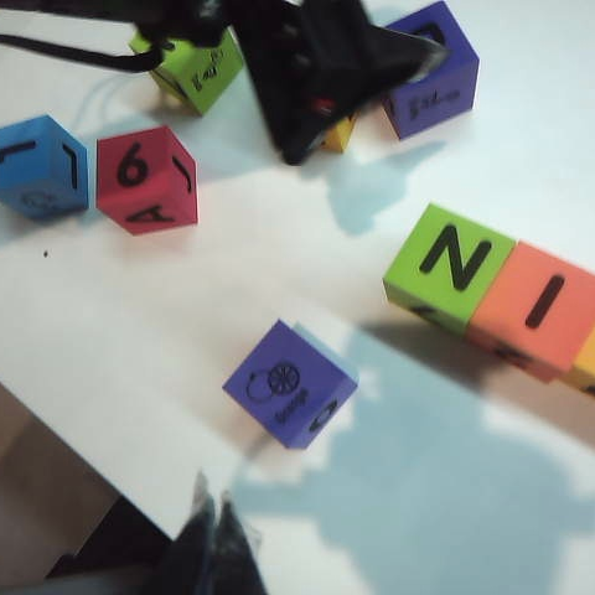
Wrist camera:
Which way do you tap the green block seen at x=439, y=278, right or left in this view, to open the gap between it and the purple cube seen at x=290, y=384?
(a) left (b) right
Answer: b
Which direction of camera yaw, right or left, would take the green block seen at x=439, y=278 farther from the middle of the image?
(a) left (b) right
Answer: a
